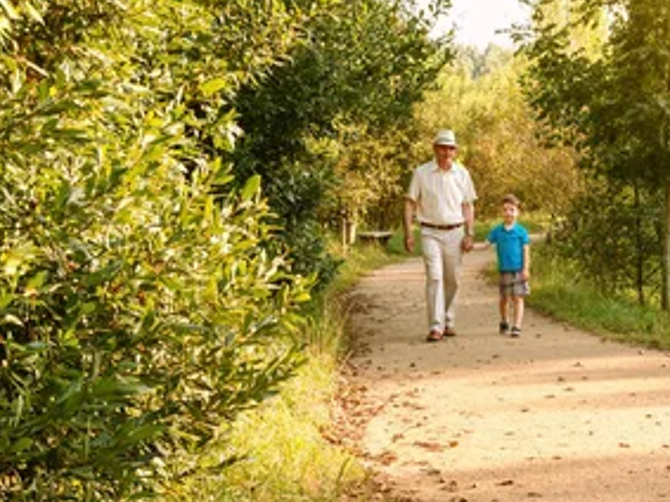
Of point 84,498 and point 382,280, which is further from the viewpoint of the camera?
point 382,280

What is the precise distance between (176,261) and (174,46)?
52.0 inches

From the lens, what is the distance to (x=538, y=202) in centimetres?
2962

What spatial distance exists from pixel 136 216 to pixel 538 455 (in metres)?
4.31

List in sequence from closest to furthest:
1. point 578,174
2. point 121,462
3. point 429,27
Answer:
point 121,462, point 429,27, point 578,174

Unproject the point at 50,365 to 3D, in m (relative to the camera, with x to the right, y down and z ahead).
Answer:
(-1.02, 0.41, 4.15)

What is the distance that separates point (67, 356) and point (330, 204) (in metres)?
12.3

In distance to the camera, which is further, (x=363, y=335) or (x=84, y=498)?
(x=363, y=335)

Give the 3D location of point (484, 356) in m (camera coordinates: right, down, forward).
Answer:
(1.67, 1.17, 12.26)

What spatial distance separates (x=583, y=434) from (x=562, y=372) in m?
2.79

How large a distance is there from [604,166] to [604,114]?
30.8 inches

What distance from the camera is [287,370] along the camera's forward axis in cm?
480

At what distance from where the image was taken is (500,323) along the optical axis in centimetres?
1480

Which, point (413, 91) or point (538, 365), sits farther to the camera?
point (413, 91)

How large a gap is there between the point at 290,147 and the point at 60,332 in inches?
388

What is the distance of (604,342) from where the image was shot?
44.0 ft

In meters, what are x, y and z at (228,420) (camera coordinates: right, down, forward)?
(-0.45, 0.72, 4.81)

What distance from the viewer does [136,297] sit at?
4.45 meters

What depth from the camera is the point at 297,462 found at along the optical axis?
6.78m

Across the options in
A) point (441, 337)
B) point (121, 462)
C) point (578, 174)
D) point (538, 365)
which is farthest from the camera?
point (578, 174)

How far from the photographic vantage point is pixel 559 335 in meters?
14.2

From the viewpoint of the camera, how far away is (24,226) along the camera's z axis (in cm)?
399

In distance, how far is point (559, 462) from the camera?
7.51 m
